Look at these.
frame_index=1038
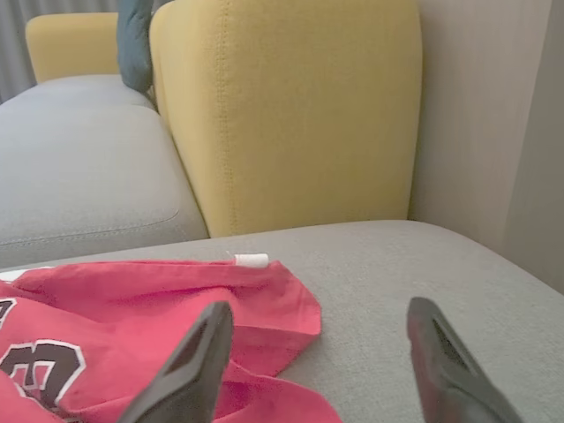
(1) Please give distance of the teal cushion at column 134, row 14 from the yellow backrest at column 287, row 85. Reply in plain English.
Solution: 1.42 m
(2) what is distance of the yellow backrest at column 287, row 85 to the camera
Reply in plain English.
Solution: About 0.57 m from the camera.
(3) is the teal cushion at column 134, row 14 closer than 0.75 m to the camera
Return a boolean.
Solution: false
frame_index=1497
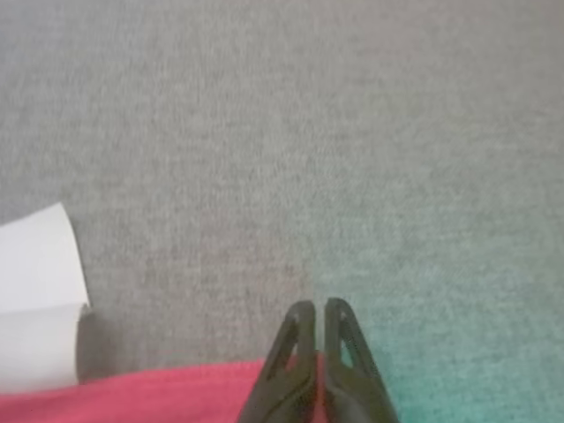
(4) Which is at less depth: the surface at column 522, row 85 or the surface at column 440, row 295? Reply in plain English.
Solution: I'd say the surface at column 440, row 295.
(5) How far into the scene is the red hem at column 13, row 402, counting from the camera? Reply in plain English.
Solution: Estimated at 0.09 m.
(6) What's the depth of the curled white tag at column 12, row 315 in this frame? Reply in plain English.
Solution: The camera is 0.10 m from the curled white tag at column 12, row 315.
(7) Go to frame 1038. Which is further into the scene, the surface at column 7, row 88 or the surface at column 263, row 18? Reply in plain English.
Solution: The surface at column 7, row 88 sits farther back.
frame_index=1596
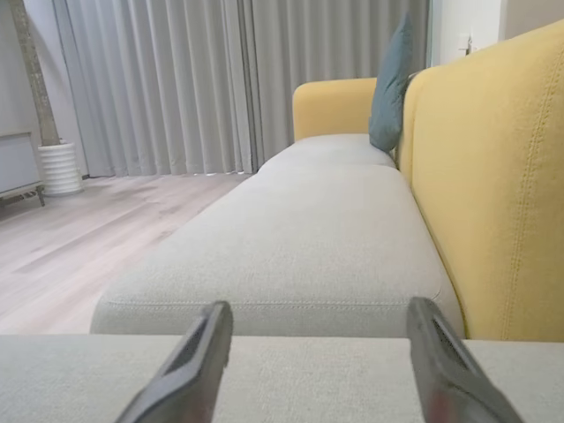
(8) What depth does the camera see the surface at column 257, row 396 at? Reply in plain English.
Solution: It's about 0.33 m away.
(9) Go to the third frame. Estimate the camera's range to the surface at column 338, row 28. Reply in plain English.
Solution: It's about 3.55 m away.
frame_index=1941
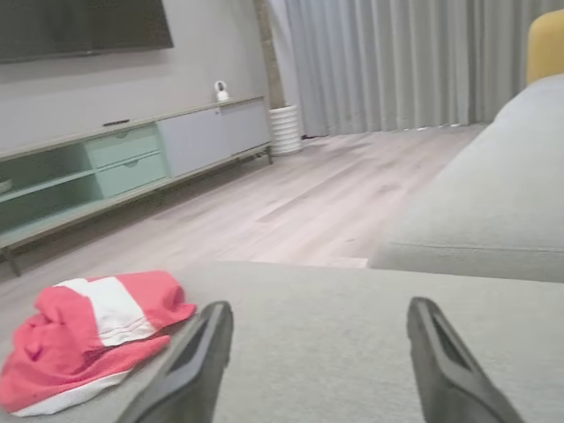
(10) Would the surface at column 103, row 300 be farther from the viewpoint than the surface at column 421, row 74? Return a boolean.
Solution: false
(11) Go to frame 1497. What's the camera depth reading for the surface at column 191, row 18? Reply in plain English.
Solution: That's 0.19 m.
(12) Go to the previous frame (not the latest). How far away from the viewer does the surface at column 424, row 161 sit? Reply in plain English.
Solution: It's 1.16 m away.
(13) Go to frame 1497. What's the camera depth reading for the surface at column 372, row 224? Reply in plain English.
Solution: Somewhere near 0.13 m.
